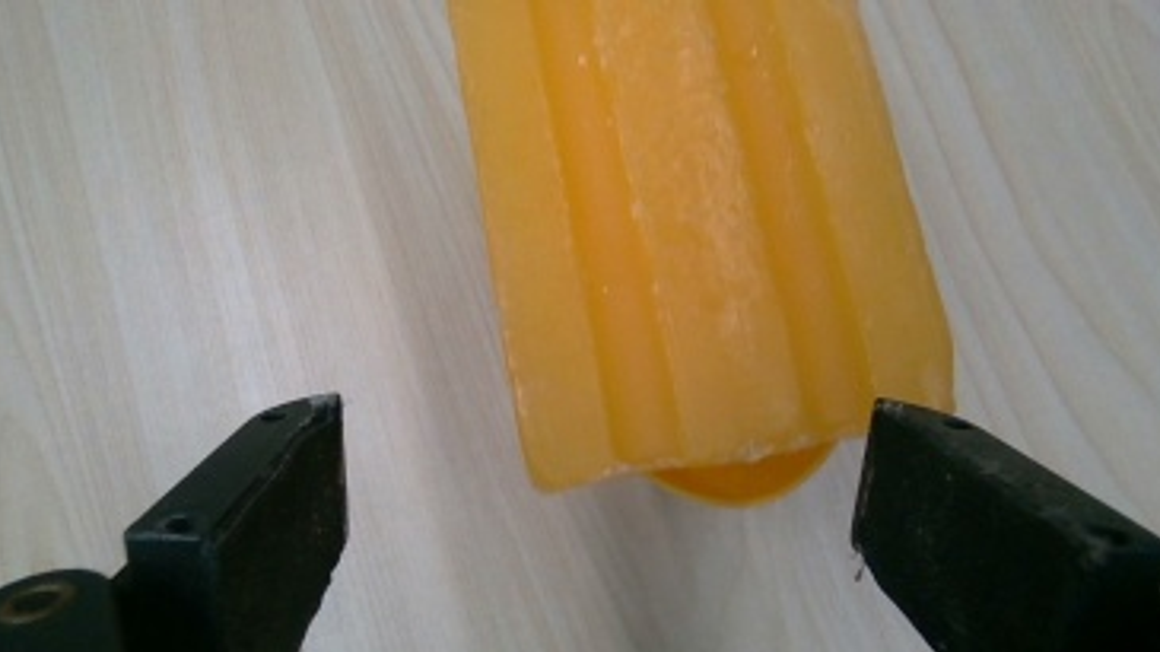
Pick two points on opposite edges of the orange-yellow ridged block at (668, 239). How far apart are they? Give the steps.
Physical span: about 6.7 cm
Edge pixels: (495, 268), (909, 200)
Span in pixels = sqrt((909 - 495)^2 + (268 - 200)^2) = 420 px
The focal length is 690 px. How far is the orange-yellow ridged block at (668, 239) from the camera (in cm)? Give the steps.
Distance from the camera = focal length * physical span / span in pixels = 690 * 6.7 / 420 = 11.0 cm
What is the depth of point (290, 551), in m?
0.079
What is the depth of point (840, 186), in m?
0.110
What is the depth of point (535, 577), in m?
0.187
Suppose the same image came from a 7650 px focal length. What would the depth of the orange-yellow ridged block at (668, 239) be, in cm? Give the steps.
Distance from the camera = focal length * physical span / span in pixels = 7650 * 6.7 / 420 = 122.0 cm
